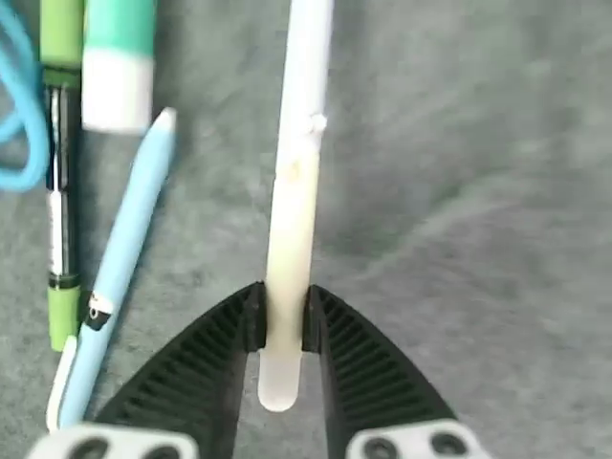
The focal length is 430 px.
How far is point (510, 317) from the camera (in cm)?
17.7
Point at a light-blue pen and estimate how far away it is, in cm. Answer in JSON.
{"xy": [156, 152], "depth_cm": 14.9}
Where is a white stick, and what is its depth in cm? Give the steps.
Pixel: (302, 119)
Endpoints: (273, 202), (315, 206)
Apparent span = sqrt((315 - 273)**2 + (206 - 202)**2) = 42 px
Actual span ~ 1.3 cm
Depth = focal length * actual span / apparent span = 430 * 1.3 / 42 = 13.3 cm
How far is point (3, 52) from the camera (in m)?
0.14
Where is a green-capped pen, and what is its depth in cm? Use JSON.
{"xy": [62, 16], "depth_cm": 13.4}
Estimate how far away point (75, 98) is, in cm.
14.5
